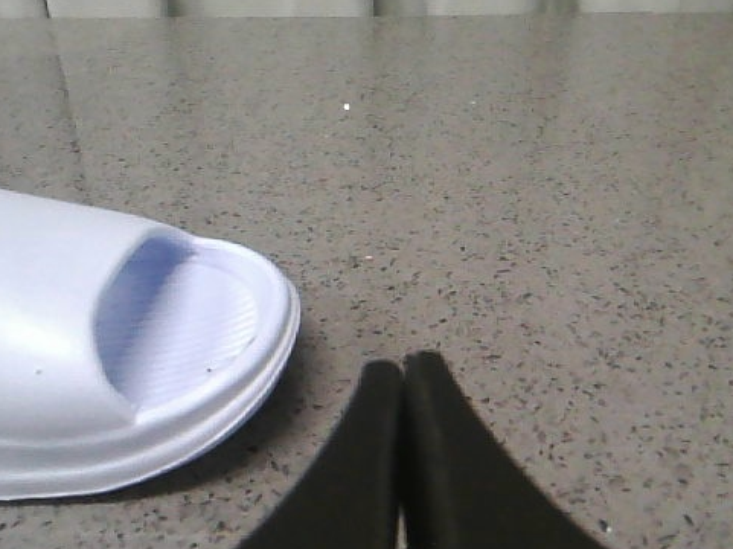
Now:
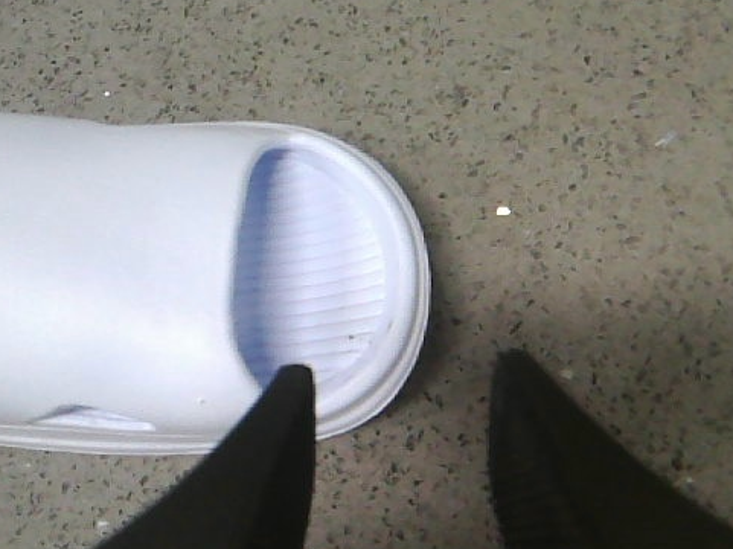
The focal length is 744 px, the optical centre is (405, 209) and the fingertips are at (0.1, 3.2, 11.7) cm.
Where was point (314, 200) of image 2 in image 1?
[207, 288]
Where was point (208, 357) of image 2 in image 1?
[59, 346]
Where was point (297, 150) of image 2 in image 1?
[200, 251]
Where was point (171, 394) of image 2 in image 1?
[7, 362]
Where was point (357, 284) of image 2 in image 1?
[226, 339]
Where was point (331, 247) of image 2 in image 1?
[211, 317]
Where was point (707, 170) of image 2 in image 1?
[559, 317]
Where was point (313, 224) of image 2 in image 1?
[200, 302]
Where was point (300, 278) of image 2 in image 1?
[176, 334]
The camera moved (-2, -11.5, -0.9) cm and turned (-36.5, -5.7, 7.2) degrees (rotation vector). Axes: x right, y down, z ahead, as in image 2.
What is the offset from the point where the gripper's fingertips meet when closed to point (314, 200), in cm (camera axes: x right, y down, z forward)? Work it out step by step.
Same point in image 1: (207, 288)
Lens distortion: small
Without the rotation = (207, 288) rotated by (36.5, 5.7, -7.2) degrees = (245, -198)
Parallax in y = -198 - 200 = -398 px
Pixels from centre = -198 - 209 = -407 px
Depth = (focal length * move down - pixels from centre * move ahead) / parallax = (744 * (-11.5) - (-407) * (-0.9)) / (-398) = (-8556 - 366.3) / (-398) = -8922.3 / (-398) = 22.4 cm
Right of the camera = (x - centre x) * depth / focal length = (314 - 405) * 22.4 / 744 = -2.7 cm
Down from the camera = (y - centre y) * depth / focal length = (200 - 209) * 22.4 / 744 = -0.3 cm
Offset = (right, down, depth) - fingertips = (-2.7, -0.3, 22.4) - (0.1, 3.2, 11.7) = (-2.8, -3.5, 10.7) cm
Would closing now pinch that exact spot? no
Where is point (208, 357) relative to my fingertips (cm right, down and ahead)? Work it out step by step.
Same point in image 1: (59, 346)
Lens distortion: small
Without the rotation = (59, 346) rotated by (36.5, 5.7, -7.2) degrees = (114, -107)
Parallax in y = -107 - 357 = -464 px
Pixels from centre = -107 - 209 = -316 px
Depth = (focal length * move down - pixels from centre * move ahead) / parallax = (744 * (-11.5) - (-316) * (-0.9)) / (-464) = (-8556 - 284.4) / (-464) = -8840.4 / (-464) = 19.1 cm
Right of the camera = (x - centre x) * depth / focal length = (208 - 405) * 19.1 / 744 = -5.1 cm
Down from the camera = (y - centre y) * depth / focal length = (357 - 209) * 19.1 / 744 = 3.8 cm
Offset = (right, down, depth) - fingertips = (-5.1, 3.8, 19.1) - (0.1, 3.2, 11.7) = (-5.2, 0.6, 7.4) cm
Would closing now pinch that exact spot? no
